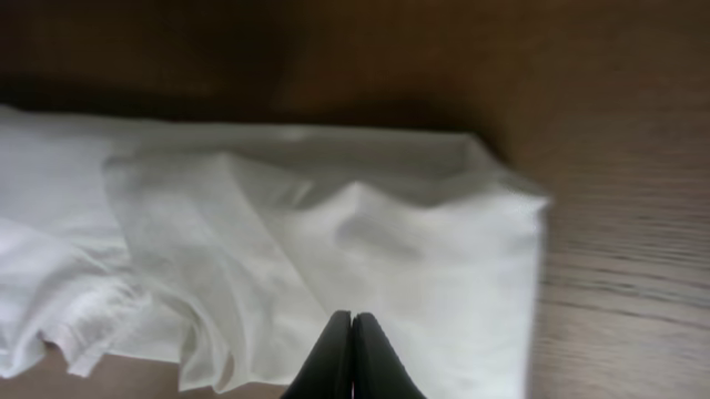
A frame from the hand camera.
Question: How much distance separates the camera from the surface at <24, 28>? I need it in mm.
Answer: 205 millimetres

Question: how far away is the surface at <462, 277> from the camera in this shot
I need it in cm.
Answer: 17.0 centimetres

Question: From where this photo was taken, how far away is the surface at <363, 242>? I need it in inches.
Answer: 6.7 inches

